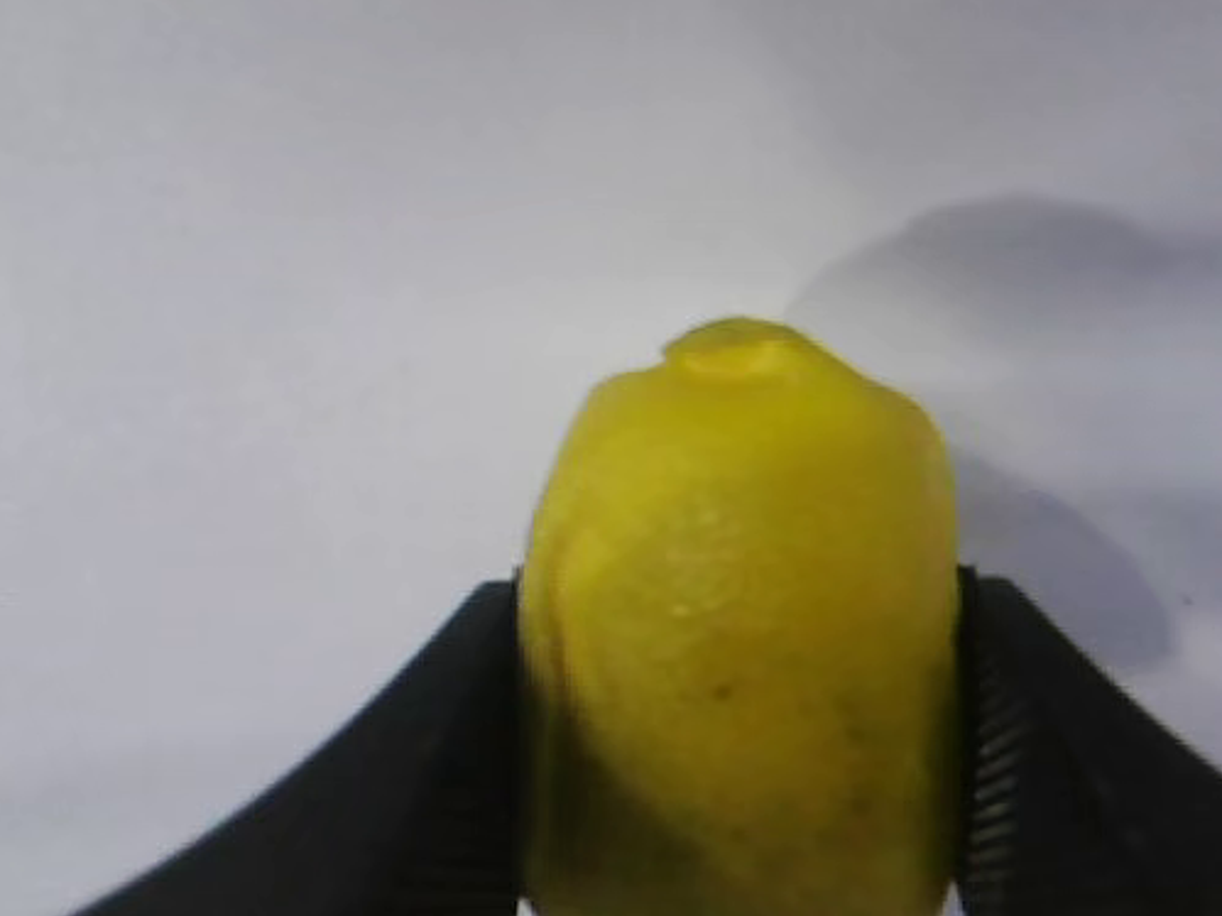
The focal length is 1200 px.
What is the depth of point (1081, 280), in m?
0.14
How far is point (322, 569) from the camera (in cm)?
15.8
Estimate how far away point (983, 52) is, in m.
0.14
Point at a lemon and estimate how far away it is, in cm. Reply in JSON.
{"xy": [740, 571], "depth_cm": 9.3}
